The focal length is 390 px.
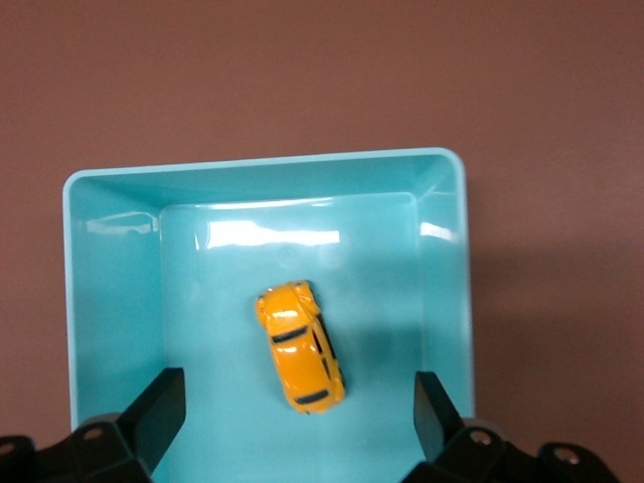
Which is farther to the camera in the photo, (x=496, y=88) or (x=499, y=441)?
(x=496, y=88)

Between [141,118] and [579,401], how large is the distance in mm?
435

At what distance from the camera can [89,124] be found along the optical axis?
344 millimetres

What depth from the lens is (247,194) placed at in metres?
0.309

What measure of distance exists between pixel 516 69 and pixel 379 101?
113 millimetres

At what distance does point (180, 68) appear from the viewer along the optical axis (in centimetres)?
33.8

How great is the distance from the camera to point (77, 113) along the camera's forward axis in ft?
1.132

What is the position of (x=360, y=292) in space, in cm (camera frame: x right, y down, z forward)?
(2.9, 3.8, 32.3)

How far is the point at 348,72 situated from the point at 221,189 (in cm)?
14.7

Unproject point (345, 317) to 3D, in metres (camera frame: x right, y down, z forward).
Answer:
(0.017, 0.060, 0.324)

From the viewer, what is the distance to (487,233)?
1.034ft

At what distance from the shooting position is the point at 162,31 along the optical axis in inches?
13.38

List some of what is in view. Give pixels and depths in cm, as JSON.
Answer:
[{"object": "bin", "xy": [69, 303], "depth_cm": 24.2}, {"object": "car", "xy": [298, 345], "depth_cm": 28.8}]

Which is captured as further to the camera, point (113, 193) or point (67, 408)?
point (67, 408)

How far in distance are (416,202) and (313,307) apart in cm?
11.9

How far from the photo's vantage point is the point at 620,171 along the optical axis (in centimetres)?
30.8

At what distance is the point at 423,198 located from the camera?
1.000ft

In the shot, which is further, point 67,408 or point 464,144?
point 67,408
